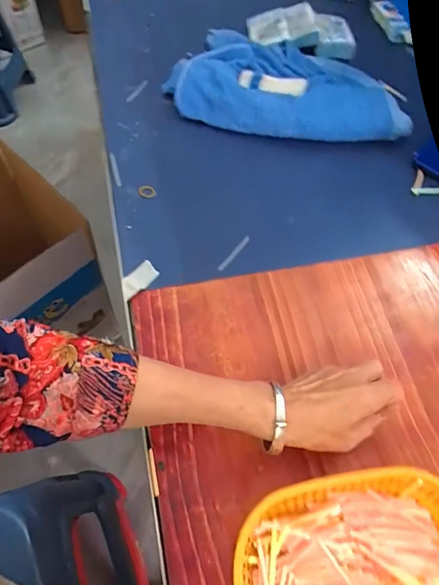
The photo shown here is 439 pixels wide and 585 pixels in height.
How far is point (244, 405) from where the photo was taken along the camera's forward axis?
315mm

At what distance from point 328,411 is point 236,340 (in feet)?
0.46

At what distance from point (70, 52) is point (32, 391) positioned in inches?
69.67

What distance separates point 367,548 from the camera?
0.993 feet

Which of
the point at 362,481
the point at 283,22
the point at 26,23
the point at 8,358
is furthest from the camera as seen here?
the point at 26,23

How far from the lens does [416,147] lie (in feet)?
1.92

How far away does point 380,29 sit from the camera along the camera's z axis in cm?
76.5

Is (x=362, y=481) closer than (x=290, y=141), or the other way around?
(x=362, y=481)

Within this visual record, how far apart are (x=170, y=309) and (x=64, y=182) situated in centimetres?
108.7

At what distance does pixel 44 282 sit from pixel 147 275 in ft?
1.09

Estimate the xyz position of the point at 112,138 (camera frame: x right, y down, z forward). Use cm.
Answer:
(-15.9, -22.9, 58.0)

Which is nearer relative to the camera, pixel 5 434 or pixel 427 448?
pixel 5 434

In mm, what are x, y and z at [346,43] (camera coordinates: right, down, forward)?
(229, -450, 707)

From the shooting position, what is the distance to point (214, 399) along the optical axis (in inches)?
12.30

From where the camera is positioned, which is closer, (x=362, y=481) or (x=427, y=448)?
(x=362, y=481)

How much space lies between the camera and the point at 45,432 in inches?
12.10

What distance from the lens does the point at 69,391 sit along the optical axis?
287mm

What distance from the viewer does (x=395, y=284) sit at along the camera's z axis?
485 millimetres

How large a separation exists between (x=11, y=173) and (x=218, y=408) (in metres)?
0.67

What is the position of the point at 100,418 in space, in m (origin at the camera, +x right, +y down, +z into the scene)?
(-0.090, 0.096, 0.297)

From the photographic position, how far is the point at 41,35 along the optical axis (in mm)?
1504

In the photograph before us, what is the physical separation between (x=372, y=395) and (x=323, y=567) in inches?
5.36

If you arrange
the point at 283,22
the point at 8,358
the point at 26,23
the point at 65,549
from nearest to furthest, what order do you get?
the point at 8,358 → the point at 65,549 → the point at 283,22 → the point at 26,23
